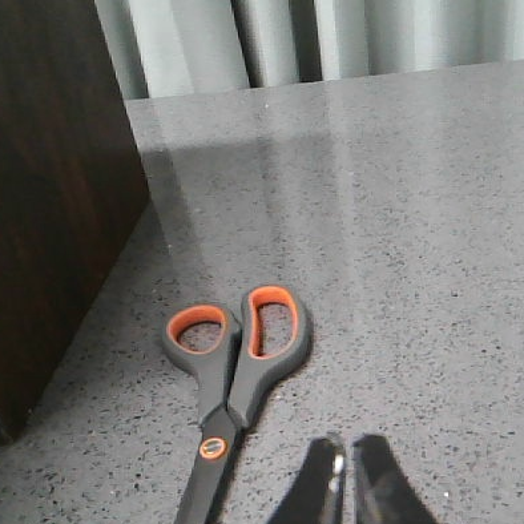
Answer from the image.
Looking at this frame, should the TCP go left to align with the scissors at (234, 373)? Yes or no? Yes.
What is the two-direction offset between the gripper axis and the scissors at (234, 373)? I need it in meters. Move the gripper 0.053 m left and 0.070 m down.
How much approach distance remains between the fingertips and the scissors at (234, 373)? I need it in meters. About 0.185 m, forward only.
